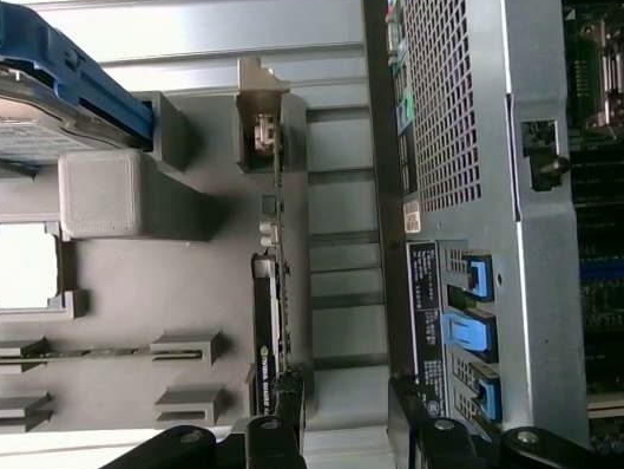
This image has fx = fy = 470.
<question>Farther one, the gpu located at (264,320) or the spot at pixel (512,414)?</question>
<answer>gpu located at (264,320)</answer>
<question>Find the depth of the spot at pixel (104,177). Use centimetres.</question>
<answer>15.4</answer>
<question>Could you check which is nearer to the camera, the spot at pixel (470,102) or the spot at pixel (190,245)?</question>
<answer>spot at pixel (470,102)</answer>
<question>What's the camera depth reading for the spot at pixel (57,410) in centimetres?</question>
<answer>29.1</answer>
<question>Which one is closer up, the spot at pixel (162,281) or the spot at pixel (545,88)?</question>
<answer>spot at pixel (545,88)</answer>
